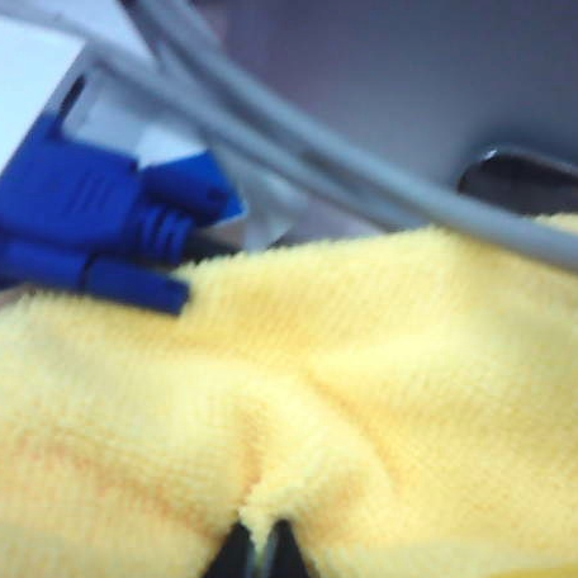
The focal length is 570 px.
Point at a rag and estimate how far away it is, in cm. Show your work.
Pixel: (410, 379)
Edge pixels: (309, 244), (309, 565)
Span in the image = 565 - 244 = 321 px
Actual span ≈ 5.3 cm
Depth = focal length * actual span / span in the image = 570 * 5.3 / 321 = 9.4 cm
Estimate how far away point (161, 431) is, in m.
0.095
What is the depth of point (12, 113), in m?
0.109
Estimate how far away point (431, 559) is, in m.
0.095
